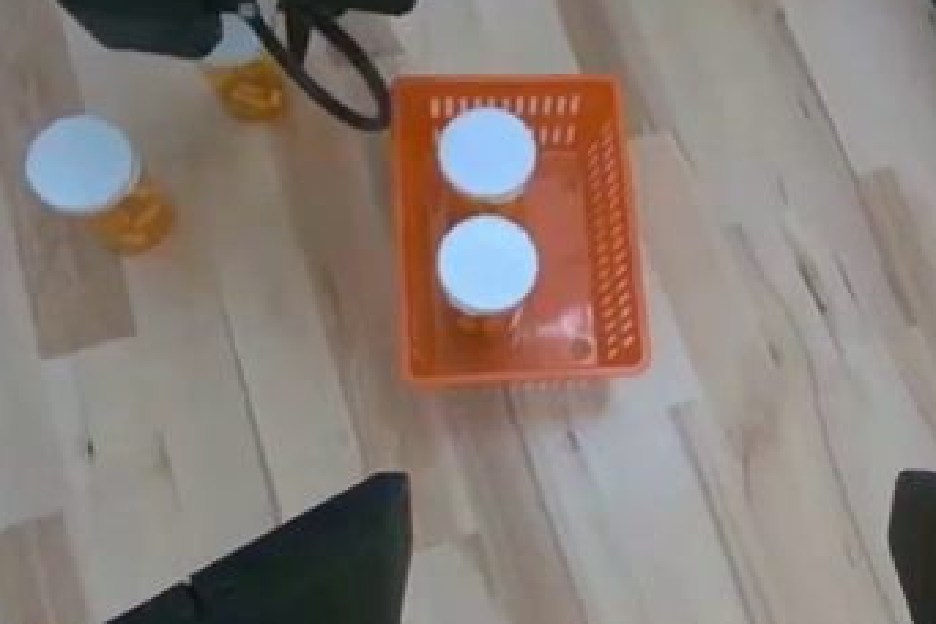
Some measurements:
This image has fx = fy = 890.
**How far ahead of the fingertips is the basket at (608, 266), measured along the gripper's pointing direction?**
339 millimeters

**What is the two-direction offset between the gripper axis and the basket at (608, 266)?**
right: 9 millimeters and down: 62 millimeters

